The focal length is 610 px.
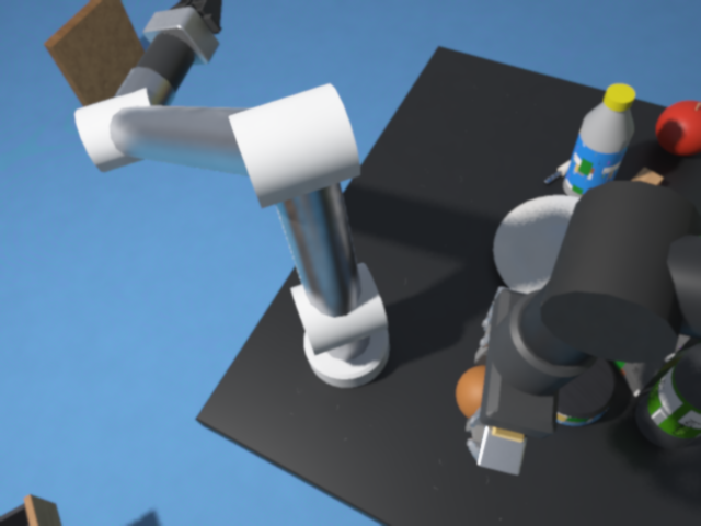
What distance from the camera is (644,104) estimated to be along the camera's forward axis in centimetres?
87.8

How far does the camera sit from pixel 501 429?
370mm

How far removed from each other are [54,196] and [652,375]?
5.852 feet

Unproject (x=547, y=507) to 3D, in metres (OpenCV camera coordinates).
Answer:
(0.198, 0.246, 0.613)

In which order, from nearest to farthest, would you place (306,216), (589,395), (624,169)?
(306,216), (589,395), (624,169)

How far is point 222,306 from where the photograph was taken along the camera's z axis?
1621 mm

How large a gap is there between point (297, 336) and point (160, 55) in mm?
366

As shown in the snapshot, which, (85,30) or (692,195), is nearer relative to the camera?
(692,195)

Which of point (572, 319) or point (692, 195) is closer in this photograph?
point (572, 319)

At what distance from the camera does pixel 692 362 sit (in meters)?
0.53

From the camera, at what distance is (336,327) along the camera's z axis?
598mm

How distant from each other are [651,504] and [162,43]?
2.383 feet

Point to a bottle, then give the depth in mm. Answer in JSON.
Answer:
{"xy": [601, 141], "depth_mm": 702}

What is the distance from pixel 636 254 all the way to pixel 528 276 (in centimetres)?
51.3

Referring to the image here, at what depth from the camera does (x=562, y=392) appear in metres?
0.64

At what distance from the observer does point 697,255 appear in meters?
0.24

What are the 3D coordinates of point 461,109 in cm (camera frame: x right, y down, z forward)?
(16.5, -22.9, 90.6)

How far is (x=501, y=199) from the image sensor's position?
2.670ft
